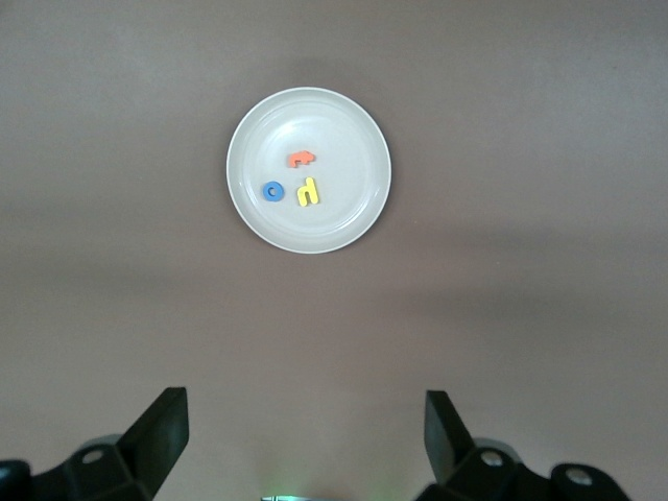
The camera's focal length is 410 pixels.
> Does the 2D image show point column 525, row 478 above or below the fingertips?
below
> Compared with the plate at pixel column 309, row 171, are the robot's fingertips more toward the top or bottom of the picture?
bottom
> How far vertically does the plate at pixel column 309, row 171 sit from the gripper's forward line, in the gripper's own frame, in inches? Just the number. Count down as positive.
-4.7
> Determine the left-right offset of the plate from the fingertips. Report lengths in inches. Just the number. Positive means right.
-0.8
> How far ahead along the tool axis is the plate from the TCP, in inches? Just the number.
14.1
